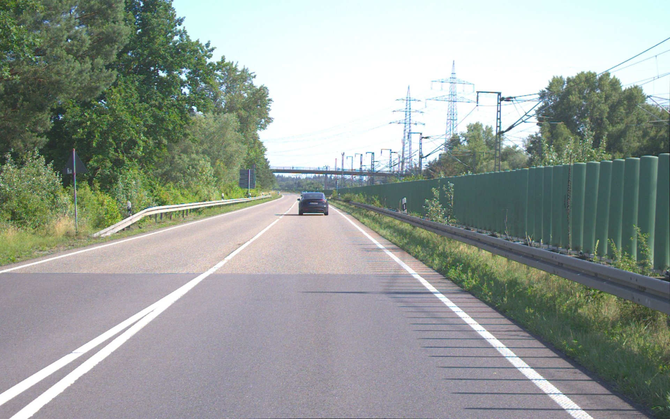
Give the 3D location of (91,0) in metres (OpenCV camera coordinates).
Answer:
(-7.47, -6.31, 37.10)

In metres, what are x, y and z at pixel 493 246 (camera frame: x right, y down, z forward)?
(3.07, 0.78, 22.82)

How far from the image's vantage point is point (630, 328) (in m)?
12.4

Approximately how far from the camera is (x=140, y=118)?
55.3 m

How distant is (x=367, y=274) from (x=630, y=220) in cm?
768

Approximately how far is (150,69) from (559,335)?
52531 millimetres

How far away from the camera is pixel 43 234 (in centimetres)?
3561

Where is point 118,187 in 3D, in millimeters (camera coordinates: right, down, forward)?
(-10189, -823, 56885)

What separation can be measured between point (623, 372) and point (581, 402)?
48.8 inches

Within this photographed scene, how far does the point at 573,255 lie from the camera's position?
1758 centimetres

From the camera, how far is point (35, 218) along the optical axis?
3913 centimetres

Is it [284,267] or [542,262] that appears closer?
[542,262]

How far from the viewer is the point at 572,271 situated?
15.5 meters

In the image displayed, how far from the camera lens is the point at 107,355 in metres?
10.9

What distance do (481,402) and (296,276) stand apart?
39.3ft

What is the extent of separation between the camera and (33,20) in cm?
3334

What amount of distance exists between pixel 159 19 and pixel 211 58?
3277mm

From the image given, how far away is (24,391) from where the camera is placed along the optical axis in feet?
29.4

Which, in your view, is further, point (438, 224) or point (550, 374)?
point (438, 224)

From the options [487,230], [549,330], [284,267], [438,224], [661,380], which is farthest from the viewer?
[438,224]

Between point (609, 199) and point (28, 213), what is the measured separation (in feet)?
89.1

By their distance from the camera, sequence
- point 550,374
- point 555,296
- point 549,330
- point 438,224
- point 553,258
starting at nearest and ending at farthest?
point 550,374
point 549,330
point 555,296
point 553,258
point 438,224

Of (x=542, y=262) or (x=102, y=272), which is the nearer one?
(x=542, y=262)
